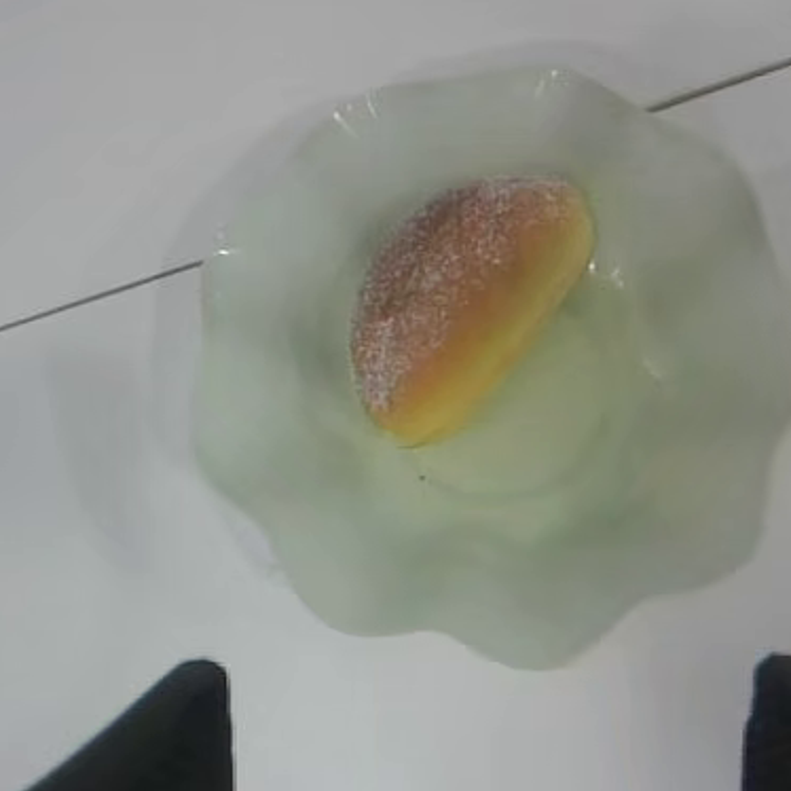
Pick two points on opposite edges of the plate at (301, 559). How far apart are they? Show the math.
True size ≈ 21.0 cm
Opposite edges: (440, 632), (556, 68)
Apparent size = √((556 − 440)² + (632 − 68)²) = 576 px
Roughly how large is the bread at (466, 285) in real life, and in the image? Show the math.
True size ≈ 10.9 cm
Opposite edges: (366, 405), (555, 180)
Apparent size = √((555 − 366)² + (405 − 180)²) = 294 px
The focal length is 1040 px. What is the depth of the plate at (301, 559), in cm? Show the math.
Depth = focal length × true size ÷ apparent size = 1040 × 21.0 ÷ 576 = 37.9 cm
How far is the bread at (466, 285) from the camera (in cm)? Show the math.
Depth = focal length × true size ÷ apparent size = 1040 × 10.9 ÷ 294 = 38.6 cm
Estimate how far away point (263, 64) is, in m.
0.454
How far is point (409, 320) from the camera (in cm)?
36.2
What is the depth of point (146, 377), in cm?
42.9
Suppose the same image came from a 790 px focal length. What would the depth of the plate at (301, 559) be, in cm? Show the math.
Depth = focal length × true size ÷ apparent size = 790 × 21.0 ÷ 576 = 28.8 cm
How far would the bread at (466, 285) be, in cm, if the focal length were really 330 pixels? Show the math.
Depth = focal length × true size ÷ apparent size = 330 × 10.9 ÷ 294 = 12.2 cm
